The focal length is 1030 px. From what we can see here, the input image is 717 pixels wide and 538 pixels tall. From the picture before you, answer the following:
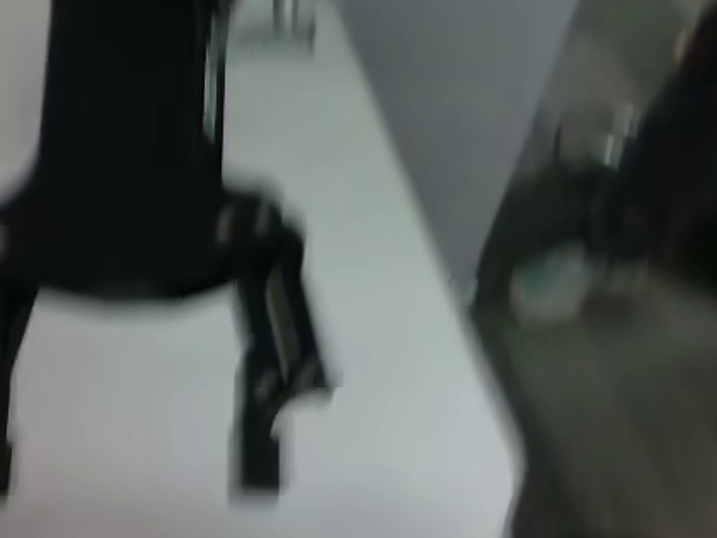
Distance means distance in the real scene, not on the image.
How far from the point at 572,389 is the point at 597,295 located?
18.1cm

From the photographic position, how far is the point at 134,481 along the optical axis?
15.13 inches

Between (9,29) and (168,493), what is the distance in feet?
0.999

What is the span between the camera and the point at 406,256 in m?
0.494

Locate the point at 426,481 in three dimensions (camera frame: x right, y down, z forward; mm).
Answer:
(27, 83, 408)

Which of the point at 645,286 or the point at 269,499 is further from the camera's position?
the point at 645,286

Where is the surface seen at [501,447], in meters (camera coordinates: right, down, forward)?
(0.058, 0.073, 0.426)

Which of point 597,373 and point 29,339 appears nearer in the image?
point 29,339

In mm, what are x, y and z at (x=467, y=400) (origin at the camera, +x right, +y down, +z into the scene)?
(46, 56, 440)

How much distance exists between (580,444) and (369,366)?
992 mm

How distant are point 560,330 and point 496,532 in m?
1.135

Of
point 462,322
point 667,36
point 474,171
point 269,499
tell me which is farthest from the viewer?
point 667,36

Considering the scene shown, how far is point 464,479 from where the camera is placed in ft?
1.353

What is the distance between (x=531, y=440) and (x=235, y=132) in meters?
0.927

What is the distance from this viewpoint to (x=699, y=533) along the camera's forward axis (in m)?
1.314

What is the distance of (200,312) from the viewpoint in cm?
44.6

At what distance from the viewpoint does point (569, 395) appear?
1428mm

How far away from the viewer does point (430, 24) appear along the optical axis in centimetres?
73.9

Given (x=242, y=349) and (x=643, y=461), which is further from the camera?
(x=643, y=461)

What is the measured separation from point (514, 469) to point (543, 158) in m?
1.255

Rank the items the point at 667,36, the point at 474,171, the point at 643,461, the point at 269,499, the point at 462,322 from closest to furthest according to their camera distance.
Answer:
the point at 269,499, the point at 462,322, the point at 474,171, the point at 643,461, the point at 667,36

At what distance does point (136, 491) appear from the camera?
0.382 metres

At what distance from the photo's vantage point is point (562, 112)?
5.639 ft
